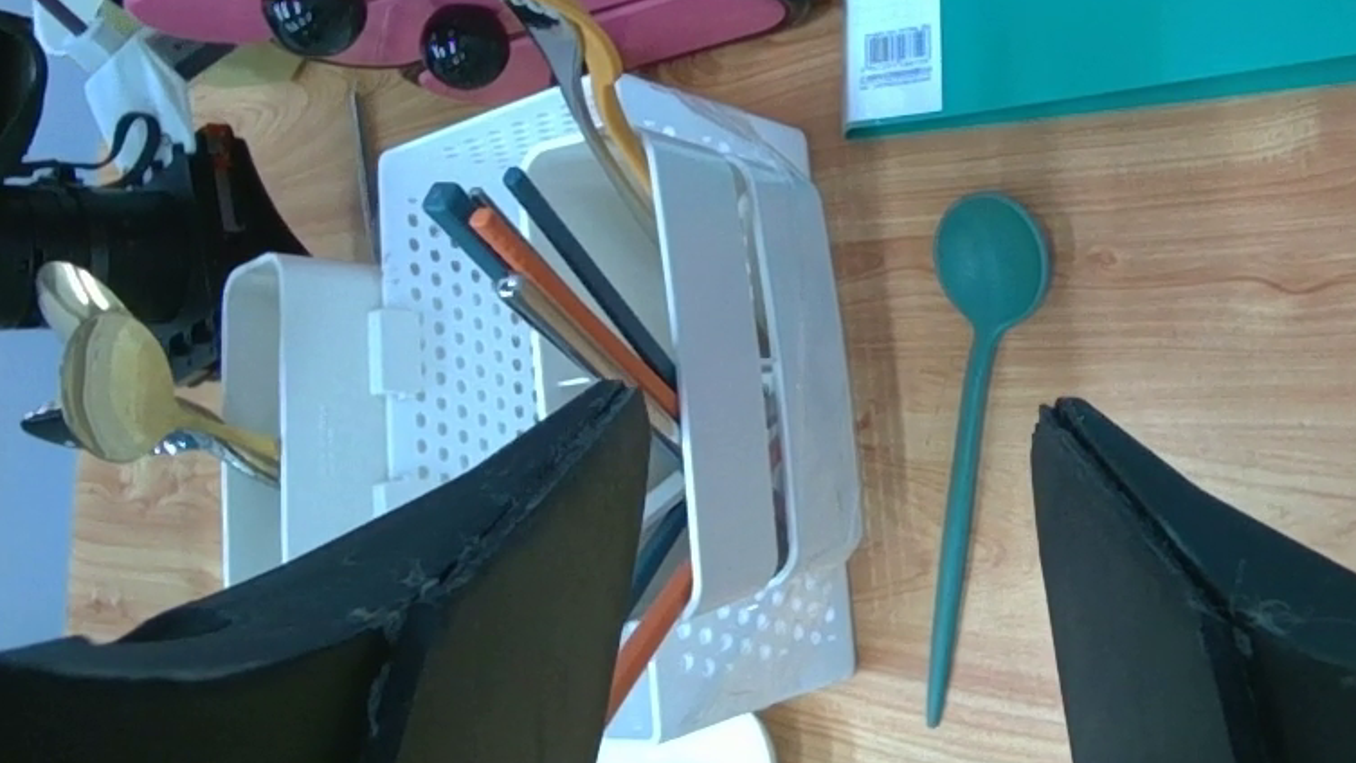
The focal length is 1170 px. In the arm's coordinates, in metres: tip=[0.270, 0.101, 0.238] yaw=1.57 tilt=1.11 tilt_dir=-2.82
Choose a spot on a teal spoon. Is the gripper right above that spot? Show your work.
Teal spoon: at (993, 263)
Where the gripper would land: (1271, 415)
Offset right in the image ≈ -0.082 m
Offset up in the image ≈ 0.050 m
Image right, in the arm's axes = (cos(yaw), sin(yaw)) = (cos(1.57), sin(1.57)) = (0.001, 1.000)
Image up, in the arm's axes = (-sin(yaw), cos(yaw)) = (-1.000, 0.001)
Move = offset right × image right + offset up × image up = -0.082 × (0.001, 1.000) + 0.050 × (-1.000, 0.001) = (-0.050, -0.082) m
Goal = tip + move = (0.270, 0.101) + (-0.050, -0.082) = (0.220, 0.019) m
Distance to move = √((-0.050)² + (-0.082)²) = 0.096 m
Lined up (within 0.02 m)? 0.096 ≥ 0.02, so no
